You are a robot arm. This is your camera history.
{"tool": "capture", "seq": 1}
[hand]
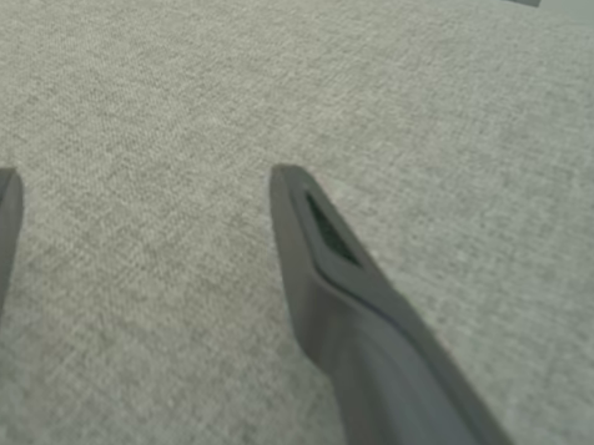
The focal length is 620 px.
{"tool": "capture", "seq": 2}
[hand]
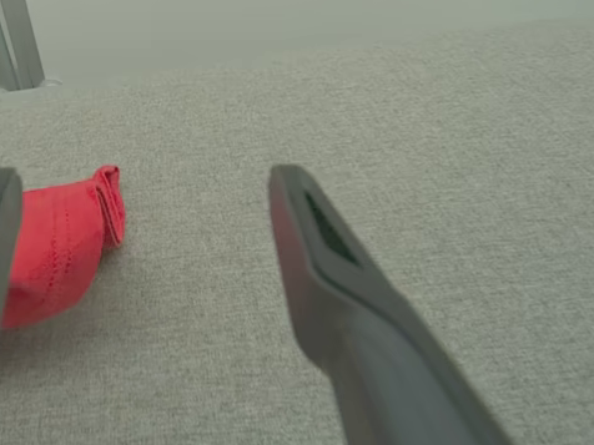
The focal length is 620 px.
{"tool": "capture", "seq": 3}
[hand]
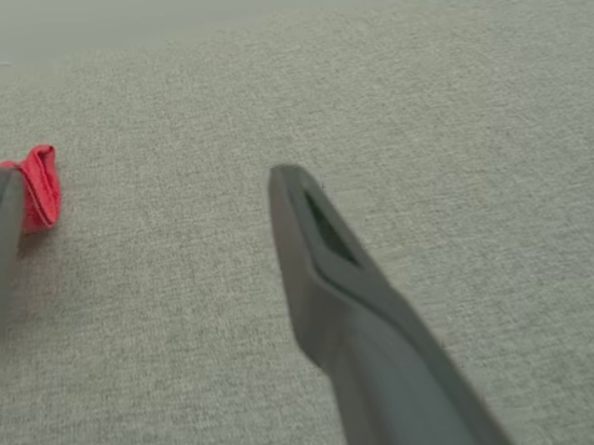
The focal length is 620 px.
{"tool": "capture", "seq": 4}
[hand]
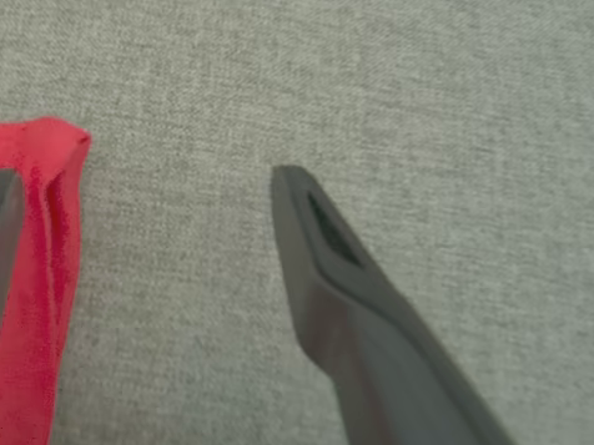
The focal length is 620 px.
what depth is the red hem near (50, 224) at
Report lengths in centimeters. 11.3 centimetres.
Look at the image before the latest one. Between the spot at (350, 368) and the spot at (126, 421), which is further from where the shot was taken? The spot at (126, 421).
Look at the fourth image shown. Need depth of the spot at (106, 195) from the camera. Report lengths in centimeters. 12.2 centimetres.
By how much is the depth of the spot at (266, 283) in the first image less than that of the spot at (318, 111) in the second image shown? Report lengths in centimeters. 26.0 centimetres.
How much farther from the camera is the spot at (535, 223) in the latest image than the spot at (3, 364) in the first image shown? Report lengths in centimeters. 6.3 centimetres.
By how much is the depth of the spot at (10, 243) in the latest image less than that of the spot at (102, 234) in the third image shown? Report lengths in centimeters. 16.2 centimetres.
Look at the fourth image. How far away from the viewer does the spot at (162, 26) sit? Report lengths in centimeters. 13.6 centimetres.
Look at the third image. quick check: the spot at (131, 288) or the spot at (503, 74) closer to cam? The spot at (131, 288).
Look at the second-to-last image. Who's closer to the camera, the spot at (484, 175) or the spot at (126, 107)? The spot at (484, 175).
